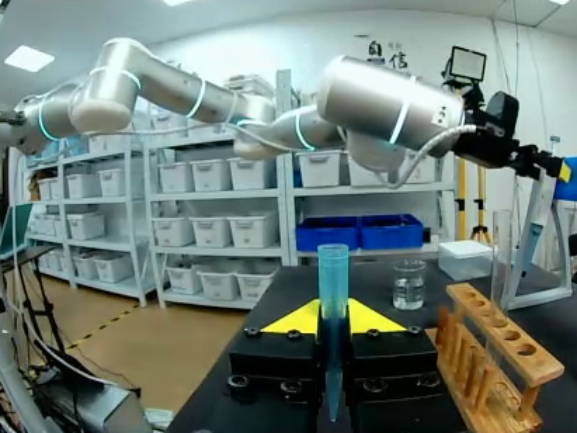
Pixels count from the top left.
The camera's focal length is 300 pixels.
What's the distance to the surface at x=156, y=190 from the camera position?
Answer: The depth is 253.9 centimetres.
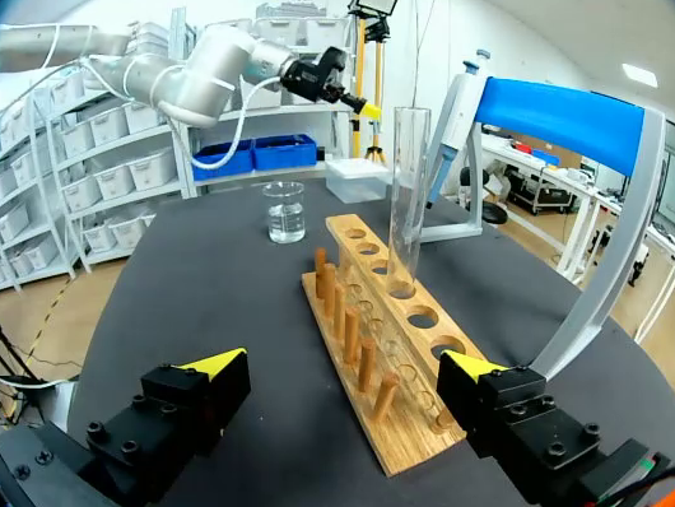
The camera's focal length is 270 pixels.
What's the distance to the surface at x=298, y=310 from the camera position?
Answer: The depth is 29.4 centimetres.
